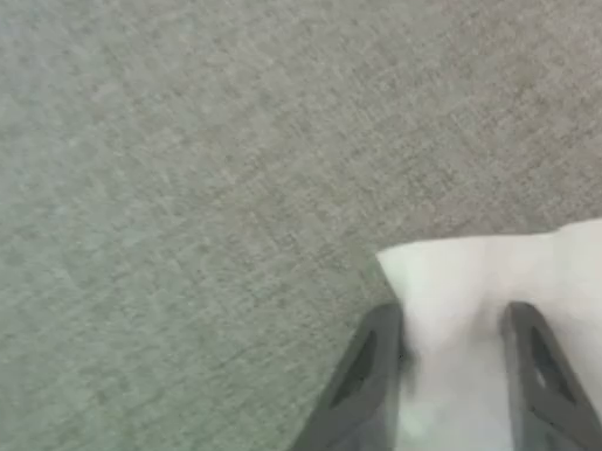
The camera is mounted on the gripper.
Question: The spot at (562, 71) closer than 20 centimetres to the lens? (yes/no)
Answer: yes

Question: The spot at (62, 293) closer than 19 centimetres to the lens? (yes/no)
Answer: yes

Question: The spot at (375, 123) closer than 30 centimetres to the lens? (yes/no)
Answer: yes

